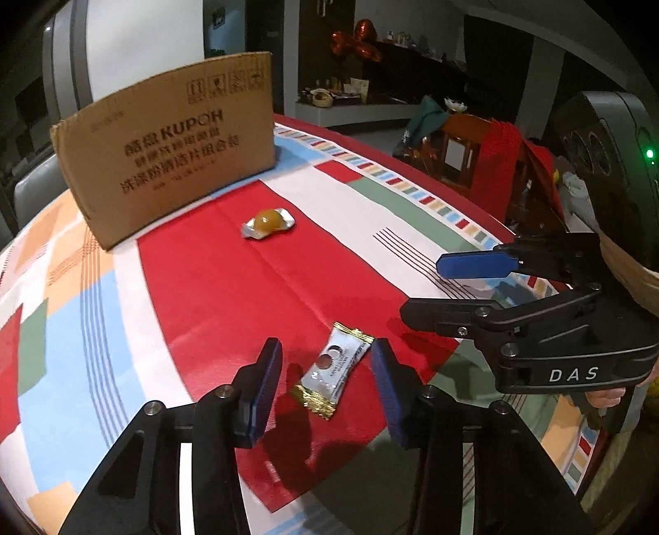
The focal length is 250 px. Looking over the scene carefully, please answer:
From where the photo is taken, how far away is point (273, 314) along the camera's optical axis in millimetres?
163

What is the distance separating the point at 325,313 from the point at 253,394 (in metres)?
0.09

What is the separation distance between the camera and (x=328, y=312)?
166 millimetres

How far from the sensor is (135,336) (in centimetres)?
14.2

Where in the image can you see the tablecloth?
[103,313]

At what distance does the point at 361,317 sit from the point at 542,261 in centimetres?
12.6

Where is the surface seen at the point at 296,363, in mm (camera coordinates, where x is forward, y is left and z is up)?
(143, 18, -49)

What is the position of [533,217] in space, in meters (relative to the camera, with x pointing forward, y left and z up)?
(0.480, -0.537, 0.162)

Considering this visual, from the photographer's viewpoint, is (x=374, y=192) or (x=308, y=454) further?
(x=374, y=192)

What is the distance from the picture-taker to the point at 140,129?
148 millimetres

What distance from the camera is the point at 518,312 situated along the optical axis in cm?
8.0

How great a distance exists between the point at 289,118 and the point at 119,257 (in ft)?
1.37

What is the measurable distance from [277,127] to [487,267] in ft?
1.45

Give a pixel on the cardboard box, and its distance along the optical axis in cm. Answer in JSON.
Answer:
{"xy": [165, 144], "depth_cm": 17.7}

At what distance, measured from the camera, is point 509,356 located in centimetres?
6.5

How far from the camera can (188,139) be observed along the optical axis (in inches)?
7.48

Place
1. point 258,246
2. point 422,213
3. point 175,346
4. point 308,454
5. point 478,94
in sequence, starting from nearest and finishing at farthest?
point 308,454 → point 175,346 → point 258,246 → point 422,213 → point 478,94

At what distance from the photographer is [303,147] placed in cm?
34.2

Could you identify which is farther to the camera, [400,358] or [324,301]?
[324,301]
